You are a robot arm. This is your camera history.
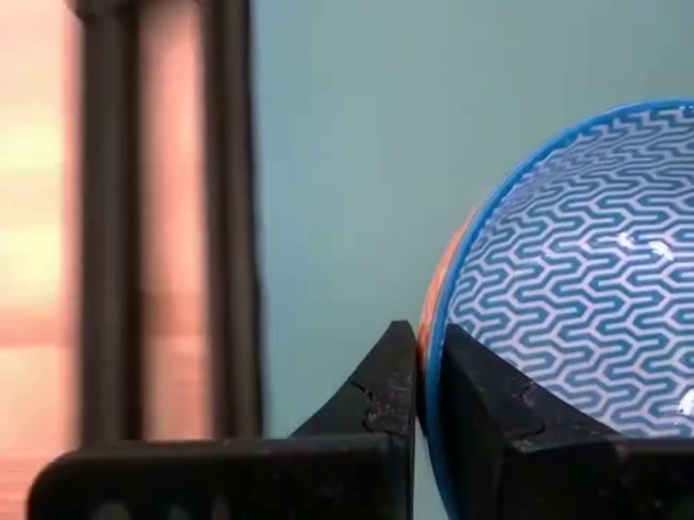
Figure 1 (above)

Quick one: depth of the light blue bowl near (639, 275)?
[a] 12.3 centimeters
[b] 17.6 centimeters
a
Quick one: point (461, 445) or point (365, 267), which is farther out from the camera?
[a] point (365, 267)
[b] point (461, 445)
a
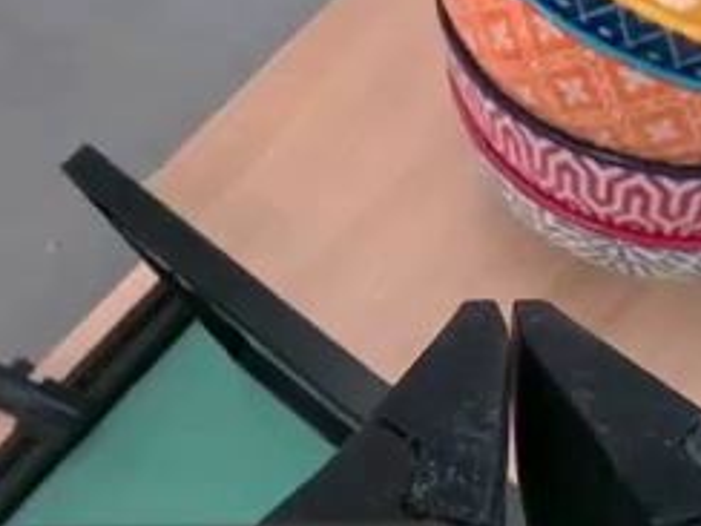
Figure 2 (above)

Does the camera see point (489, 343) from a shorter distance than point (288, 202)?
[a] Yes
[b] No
a
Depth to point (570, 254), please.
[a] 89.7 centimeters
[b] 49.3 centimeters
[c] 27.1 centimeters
c
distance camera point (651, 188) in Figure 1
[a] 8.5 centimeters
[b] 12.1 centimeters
b
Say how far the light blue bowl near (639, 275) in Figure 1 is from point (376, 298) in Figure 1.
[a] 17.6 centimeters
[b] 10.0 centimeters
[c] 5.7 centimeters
b
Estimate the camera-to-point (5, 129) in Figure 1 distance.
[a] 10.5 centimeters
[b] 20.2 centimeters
b
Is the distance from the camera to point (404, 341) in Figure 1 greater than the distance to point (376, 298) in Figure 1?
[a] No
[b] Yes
a
